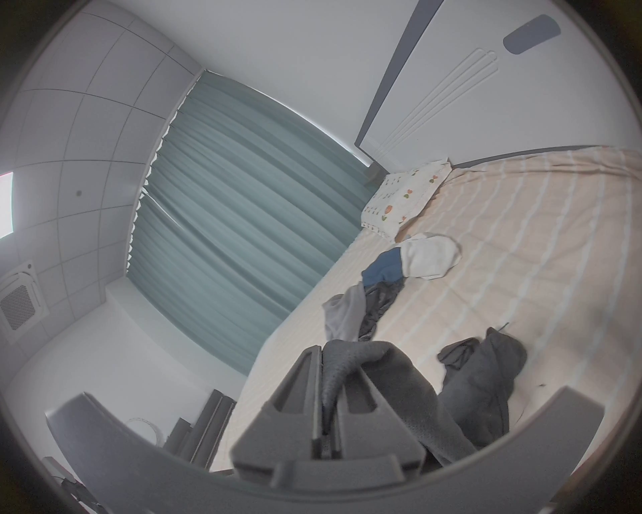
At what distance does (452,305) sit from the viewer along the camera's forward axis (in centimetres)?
30.2

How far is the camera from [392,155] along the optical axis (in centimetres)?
88.0

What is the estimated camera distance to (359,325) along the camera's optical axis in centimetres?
47.7

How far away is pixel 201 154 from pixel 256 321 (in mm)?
2048

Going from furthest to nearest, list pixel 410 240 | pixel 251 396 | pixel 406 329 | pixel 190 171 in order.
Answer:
pixel 190 171 → pixel 251 396 → pixel 410 240 → pixel 406 329

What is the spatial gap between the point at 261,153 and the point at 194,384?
322.9cm

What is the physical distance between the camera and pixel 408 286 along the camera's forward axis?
47.4 cm

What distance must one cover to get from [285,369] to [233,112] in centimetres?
224.8

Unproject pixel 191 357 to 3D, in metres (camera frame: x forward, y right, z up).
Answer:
(2.032, -1.971, -1.528)

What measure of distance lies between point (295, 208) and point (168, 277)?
6.807 feet

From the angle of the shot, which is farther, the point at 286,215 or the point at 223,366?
the point at 223,366

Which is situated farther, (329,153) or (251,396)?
(329,153)

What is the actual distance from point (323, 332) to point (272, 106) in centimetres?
195.2

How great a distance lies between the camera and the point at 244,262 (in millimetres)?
1800

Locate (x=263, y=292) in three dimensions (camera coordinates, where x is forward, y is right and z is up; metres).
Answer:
(1.895, -0.644, -0.396)

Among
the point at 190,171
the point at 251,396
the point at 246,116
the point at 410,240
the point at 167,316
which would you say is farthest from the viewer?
the point at 167,316

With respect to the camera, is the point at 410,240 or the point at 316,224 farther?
the point at 316,224

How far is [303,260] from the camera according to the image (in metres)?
1.758

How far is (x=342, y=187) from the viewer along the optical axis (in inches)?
60.78

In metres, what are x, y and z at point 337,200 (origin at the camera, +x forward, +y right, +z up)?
(1.579, 0.166, 0.533)

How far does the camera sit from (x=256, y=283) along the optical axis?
1866 mm

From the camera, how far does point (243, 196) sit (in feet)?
5.210

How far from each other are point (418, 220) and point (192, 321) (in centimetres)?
294.9
